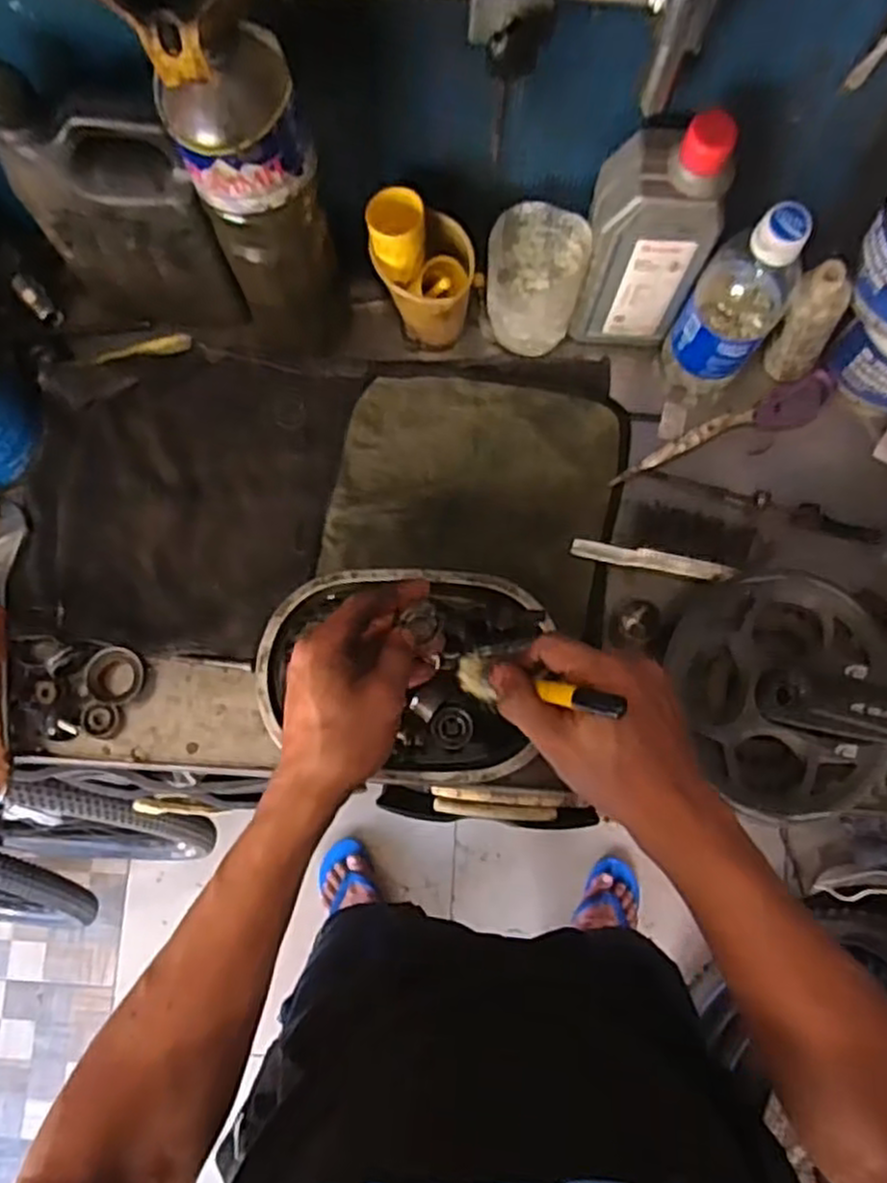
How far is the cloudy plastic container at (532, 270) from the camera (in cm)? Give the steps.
Endpoints: (552, 205), (507, 352)
True size ≈ 11.7 cm
Size in pixels = sqrt((552 - 507)^2 + (352 - 205)^2) = 154 px
Focal length ≈ 760 px
Distance = focal length * true size / size in pixels = 760 * 11.7 / 154 = 57.7 cm
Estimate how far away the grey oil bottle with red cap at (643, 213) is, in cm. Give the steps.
Endpoints: (698, 113), (652, 347)
True size ≈ 16.9 cm
Size in pixels = sqrt((698 - 652)^2 + (347 - 113)^2) = 238 px
Distance = focal length * true size / size in pixels = 760 * 16.9 / 238 = 54.0 cm
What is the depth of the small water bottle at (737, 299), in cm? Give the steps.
Endpoints: (798, 202), (685, 390)
True size ≈ 15.7 cm
Size in pixels = sqrt((798 - 685)^2 + (390 - 202)^2) = 219 px
Distance = focal length * true size / size in pixels = 760 * 15.7 / 219 = 54.5 cm
